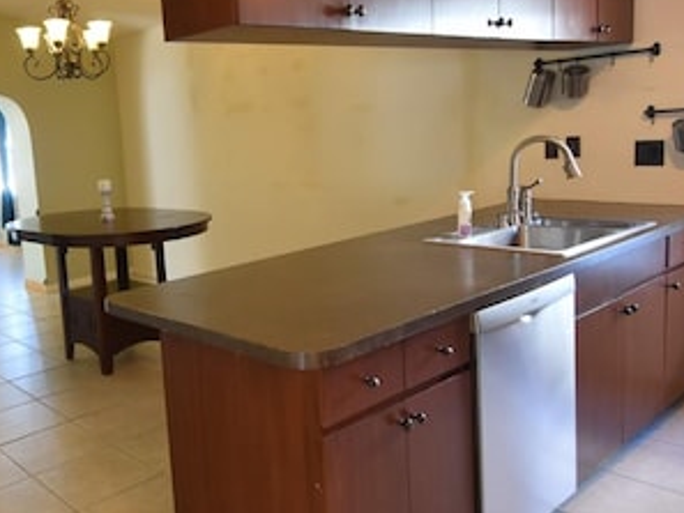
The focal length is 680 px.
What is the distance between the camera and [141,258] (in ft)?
20.7

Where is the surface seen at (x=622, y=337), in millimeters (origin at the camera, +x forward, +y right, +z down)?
(2781, 998, 282)

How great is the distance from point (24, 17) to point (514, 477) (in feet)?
17.0

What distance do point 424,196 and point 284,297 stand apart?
2.33m

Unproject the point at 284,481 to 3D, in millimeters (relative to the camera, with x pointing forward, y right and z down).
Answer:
(1656, -149, 530)

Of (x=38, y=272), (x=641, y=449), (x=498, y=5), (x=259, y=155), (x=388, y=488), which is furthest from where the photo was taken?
(x=38, y=272)

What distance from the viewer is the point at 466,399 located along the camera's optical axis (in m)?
1.96

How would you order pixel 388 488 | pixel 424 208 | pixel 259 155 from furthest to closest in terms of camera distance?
pixel 259 155 > pixel 424 208 > pixel 388 488

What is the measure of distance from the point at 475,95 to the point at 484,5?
4.50 feet

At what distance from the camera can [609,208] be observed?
344 cm

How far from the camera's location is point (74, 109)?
19.0ft

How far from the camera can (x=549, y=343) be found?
7.36 feet

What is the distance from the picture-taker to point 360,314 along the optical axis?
1746mm

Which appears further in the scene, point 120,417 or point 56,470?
point 120,417

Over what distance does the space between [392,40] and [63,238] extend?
7.28 ft

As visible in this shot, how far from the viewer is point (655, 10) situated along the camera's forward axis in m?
3.38

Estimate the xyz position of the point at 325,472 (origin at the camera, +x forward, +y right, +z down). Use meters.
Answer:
(1.58, -0.05, 0.48)

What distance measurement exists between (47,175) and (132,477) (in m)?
3.82

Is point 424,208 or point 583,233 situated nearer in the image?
point 583,233

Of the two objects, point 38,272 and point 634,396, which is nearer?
point 634,396

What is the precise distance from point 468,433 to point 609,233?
1.30 meters

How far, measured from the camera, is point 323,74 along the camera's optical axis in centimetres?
445

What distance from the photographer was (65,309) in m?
4.12
